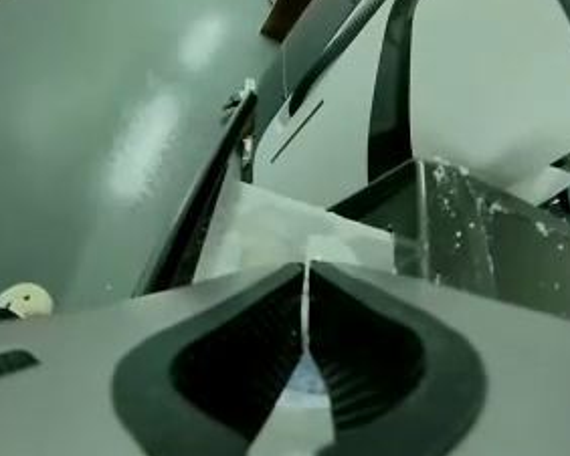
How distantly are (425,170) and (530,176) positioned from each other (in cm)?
35.1

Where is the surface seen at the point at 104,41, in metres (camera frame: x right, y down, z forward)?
(-0.791, -0.717, 1.018)

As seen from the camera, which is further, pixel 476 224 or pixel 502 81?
pixel 502 81

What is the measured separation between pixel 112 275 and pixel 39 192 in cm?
33.1

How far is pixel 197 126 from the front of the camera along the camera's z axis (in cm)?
108.4

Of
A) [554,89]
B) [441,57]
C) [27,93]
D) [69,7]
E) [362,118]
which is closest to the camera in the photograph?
[554,89]

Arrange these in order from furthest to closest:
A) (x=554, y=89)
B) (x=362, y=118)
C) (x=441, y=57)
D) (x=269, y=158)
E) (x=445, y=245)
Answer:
(x=269, y=158)
(x=362, y=118)
(x=441, y=57)
(x=554, y=89)
(x=445, y=245)

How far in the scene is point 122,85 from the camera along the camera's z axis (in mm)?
1005

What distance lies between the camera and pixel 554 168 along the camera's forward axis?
1.207 ft

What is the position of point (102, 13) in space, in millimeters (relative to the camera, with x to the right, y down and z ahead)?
(-876, -899, 1045)

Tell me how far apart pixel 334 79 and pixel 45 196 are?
2.917 feet

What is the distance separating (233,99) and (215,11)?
713 millimetres

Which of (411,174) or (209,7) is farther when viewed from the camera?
(209,7)

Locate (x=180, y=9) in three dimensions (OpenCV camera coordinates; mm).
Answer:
(-563, -1059, 1231)

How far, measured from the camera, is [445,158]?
15.12 inches

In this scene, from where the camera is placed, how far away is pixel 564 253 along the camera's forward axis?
0.234 meters

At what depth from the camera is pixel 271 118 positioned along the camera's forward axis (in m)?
0.757

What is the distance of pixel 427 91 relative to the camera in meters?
0.366

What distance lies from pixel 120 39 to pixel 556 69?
145.2 cm

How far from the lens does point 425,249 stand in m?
0.159

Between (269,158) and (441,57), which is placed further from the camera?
(269,158)

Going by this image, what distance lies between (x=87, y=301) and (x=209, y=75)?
0.953 m

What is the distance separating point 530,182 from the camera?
408 mm
